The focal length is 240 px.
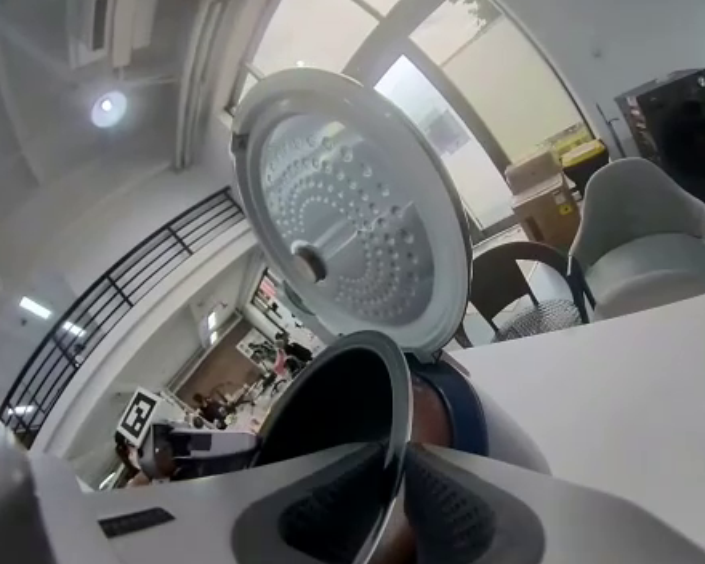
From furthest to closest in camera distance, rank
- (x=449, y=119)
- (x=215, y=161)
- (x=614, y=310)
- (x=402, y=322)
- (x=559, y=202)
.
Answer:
(x=215, y=161) → (x=449, y=119) → (x=559, y=202) → (x=614, y=310) → (x=402, y=322)

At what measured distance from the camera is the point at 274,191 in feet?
0.820

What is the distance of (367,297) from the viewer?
0.245 meters

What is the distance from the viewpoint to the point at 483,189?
2837 millimetres

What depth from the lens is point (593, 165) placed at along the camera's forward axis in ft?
4.826

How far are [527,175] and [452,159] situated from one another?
1098 mm

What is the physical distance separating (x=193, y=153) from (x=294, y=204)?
649.1 cm

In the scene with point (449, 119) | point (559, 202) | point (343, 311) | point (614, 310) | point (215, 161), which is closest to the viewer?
point (343, 311)

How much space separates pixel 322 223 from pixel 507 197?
10.864 feet

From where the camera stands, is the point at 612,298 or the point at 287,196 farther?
the point at 612,298

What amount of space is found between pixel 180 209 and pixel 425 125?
467.4 centimetres

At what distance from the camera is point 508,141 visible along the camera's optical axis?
2.319 metres

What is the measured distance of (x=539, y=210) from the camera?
176.5cm

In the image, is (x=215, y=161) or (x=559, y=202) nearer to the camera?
(x=559, y=202)

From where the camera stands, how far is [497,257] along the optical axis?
0.997m

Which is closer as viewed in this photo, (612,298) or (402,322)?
(402,322)

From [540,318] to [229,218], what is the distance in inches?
219.26

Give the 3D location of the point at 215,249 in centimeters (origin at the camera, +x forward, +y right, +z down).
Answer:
(433.4, -249.8, -65.1)

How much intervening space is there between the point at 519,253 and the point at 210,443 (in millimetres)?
1191

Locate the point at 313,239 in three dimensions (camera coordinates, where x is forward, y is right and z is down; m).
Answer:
(0.255, -0.040, -0.044)

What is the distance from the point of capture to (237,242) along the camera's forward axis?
466.2 centimetres

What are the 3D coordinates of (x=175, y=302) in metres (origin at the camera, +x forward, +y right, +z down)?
(3.797, -3.013, 0.232)

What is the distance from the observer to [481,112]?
231.8 centimetres
